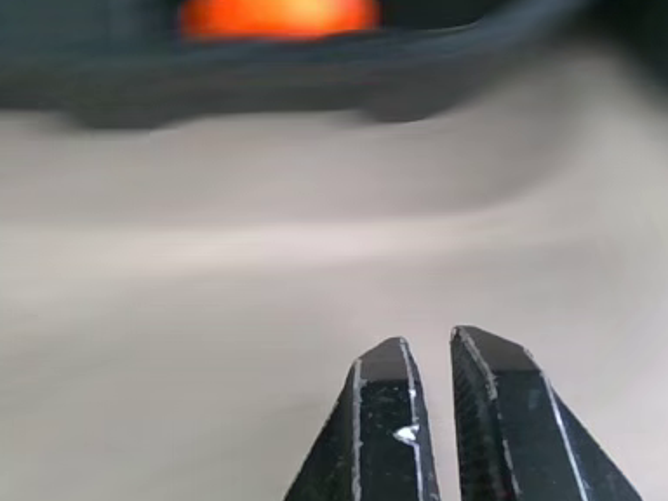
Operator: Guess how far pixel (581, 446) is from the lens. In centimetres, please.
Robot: 6.7 centimetres
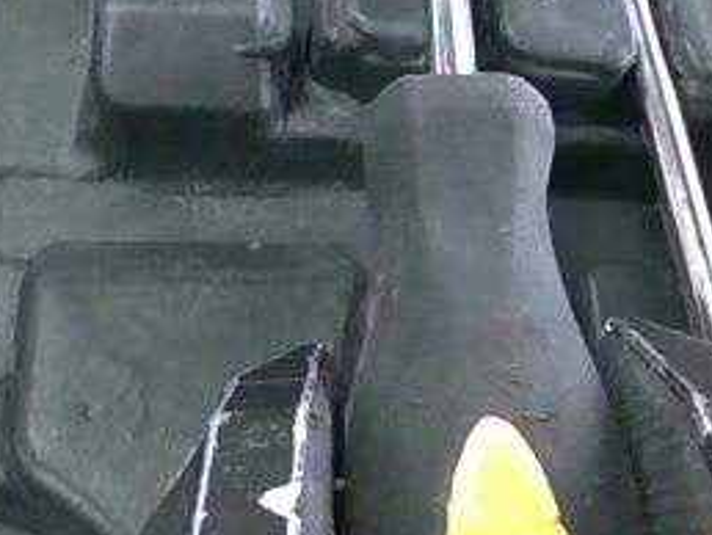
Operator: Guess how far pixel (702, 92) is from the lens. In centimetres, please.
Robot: 13.1 centimetres
